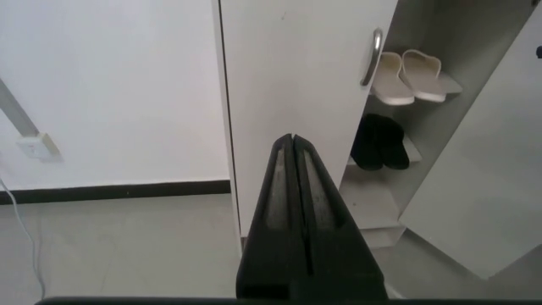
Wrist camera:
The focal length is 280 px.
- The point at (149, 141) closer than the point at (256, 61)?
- No
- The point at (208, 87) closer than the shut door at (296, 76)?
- No
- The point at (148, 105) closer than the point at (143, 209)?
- Yes
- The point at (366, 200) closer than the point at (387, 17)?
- No
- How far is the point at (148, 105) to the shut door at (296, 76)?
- 54.3 cm
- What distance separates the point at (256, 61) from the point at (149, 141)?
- 61.8 cm
